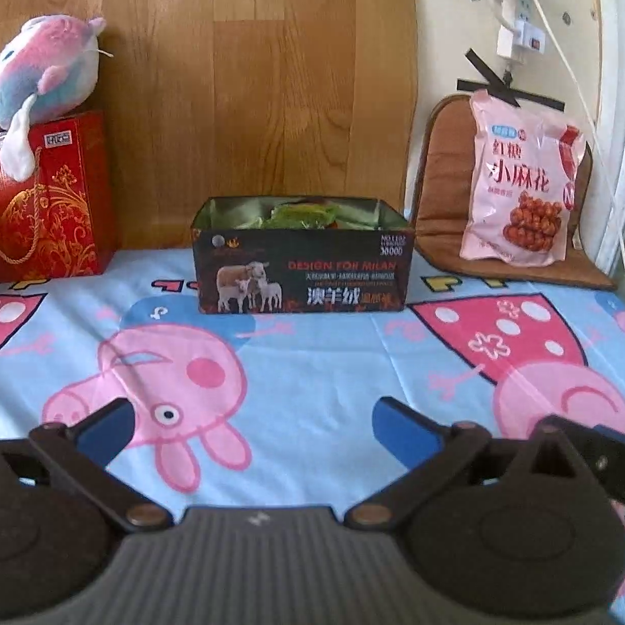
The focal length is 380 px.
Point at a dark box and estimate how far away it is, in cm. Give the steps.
Position in the image: (326, 269)
Opposite edges: (193, 255), (412, 253)
Size in the image = sqrt((412 - 193)^2 + (255 - 253)^2) = 219 px
Physical size: about 19.6 cm
Distance = focal length * physical size / size in the image = 380 * 19.6 / 219 = 34.0 cm
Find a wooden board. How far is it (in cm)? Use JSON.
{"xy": [247, 78], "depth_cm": 40.7}
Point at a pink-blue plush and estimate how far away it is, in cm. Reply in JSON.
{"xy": [46, 69], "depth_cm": 27.3}
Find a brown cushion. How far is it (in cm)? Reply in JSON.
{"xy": [448, 159], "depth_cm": 45.8}
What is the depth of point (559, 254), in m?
0.452
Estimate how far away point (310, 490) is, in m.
0.199
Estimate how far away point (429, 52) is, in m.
0.388
